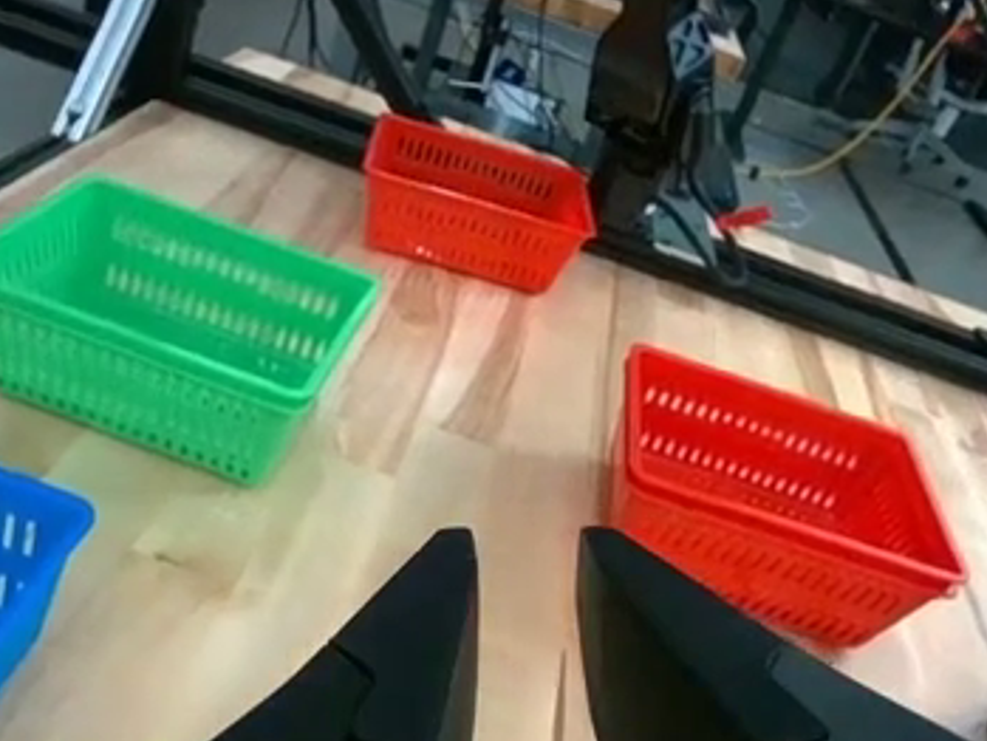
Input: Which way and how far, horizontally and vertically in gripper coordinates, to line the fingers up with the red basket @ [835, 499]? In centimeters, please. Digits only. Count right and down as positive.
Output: [19.0, 15.1]
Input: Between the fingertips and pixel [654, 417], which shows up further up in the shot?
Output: pixel [654, 417]
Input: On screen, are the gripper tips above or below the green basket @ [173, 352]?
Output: below
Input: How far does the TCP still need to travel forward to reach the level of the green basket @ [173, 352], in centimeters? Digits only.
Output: 24.7
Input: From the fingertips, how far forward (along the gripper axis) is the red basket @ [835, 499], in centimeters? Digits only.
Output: 35.2
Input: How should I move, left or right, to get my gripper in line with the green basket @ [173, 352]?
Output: left
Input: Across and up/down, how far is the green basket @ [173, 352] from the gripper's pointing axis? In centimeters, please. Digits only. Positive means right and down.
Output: [-12.0, 4.1]
